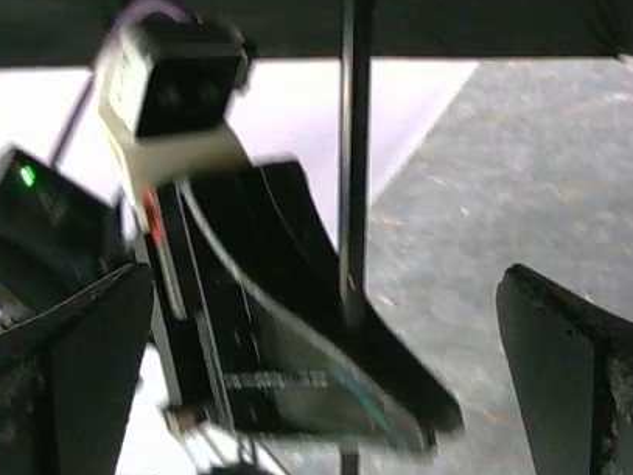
what depth is point 274,312 at
(in inches) -> 8.3 inches
Camera distance of point 67,397 in inches? -> 4.1 inches
dist point 67,397 to point 202,215 in inches? -> 4.7 inches
how far away is point 557,449 from the camera in this shot
(in inches) -> 4.4 inches
Give me the depth of point 202,215. (in inches) -> 8.6 inches
How far back is point 58,190 relative to point 179,295, as seen by the camera in inches? -> 2.1 inches
Estimate how far point 179,295 lies from point 605,421 in the physical scene. (in inches) -> 6.4 inches
How far off is point 605,421 from whoever took this picture in inches? -> 3.6 inches
